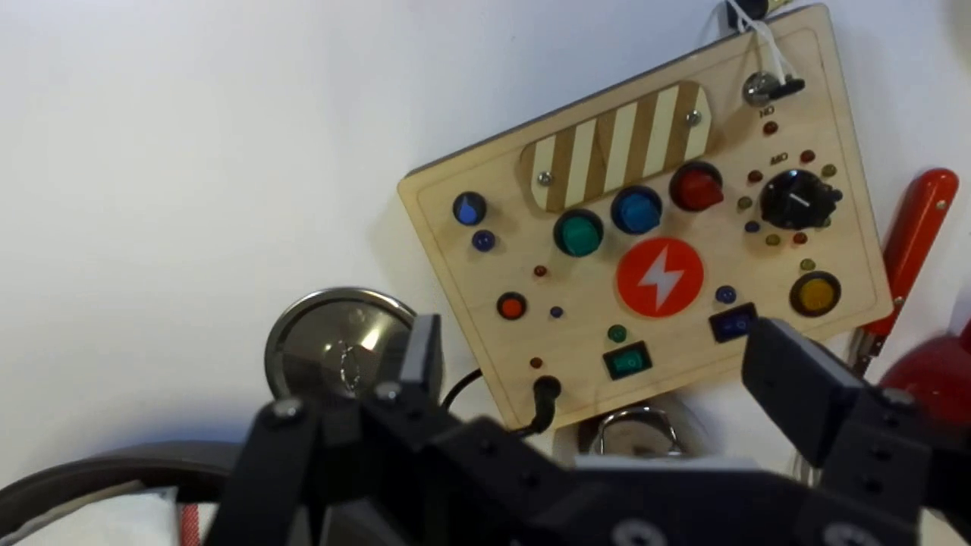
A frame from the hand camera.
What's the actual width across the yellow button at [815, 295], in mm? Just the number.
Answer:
22
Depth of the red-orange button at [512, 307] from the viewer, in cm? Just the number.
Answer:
25.9
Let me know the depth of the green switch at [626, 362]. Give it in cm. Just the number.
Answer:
26.3
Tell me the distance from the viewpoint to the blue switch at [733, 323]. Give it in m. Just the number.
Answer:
0.254
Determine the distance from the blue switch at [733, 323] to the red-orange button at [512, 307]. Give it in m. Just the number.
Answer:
0.101
